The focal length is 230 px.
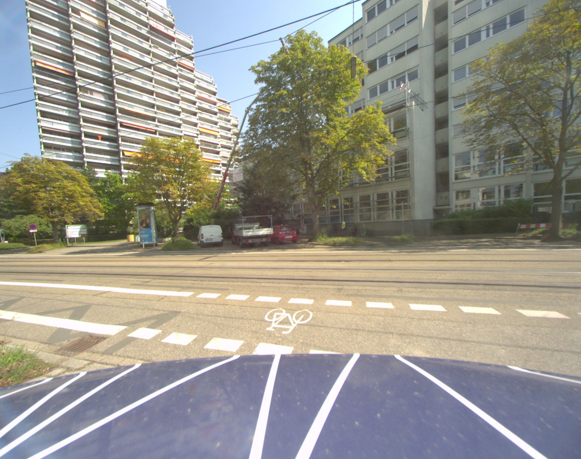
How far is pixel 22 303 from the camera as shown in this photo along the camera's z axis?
5481 mm

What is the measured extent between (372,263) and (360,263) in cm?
40

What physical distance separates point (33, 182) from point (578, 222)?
47.0m

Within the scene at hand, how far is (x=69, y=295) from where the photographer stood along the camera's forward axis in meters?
6.05

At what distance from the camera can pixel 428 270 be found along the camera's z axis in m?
6.75

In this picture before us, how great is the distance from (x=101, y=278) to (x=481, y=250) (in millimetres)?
15263

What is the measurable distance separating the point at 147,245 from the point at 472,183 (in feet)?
106

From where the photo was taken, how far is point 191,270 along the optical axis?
869cm

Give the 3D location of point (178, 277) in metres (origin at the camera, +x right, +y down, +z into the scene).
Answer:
(-3.78, 1.62, 7.57)

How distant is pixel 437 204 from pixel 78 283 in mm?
31258

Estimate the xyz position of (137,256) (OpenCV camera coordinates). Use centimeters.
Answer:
(-1008, 179, 1467)

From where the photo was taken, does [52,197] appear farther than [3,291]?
Yes

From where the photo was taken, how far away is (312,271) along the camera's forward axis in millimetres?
7264

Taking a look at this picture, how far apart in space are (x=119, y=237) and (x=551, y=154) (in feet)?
172

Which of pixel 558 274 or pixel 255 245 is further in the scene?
pixel 255 245

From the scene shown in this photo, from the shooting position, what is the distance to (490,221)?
18.1 meters

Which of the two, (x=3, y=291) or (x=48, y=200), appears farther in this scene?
(x=48, y=200)

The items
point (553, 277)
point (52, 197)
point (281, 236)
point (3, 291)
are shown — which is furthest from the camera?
point (52, 197)

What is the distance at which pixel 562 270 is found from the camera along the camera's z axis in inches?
242

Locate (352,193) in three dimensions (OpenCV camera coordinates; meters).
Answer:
(6.51, -3.86, 25.54)

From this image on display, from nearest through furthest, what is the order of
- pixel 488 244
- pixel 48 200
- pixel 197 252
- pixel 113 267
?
pixel 113 267
pixel 488 244
pixel 197 252
pixel 48 200

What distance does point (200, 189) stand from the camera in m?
21.4

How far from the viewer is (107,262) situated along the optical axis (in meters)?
12.2
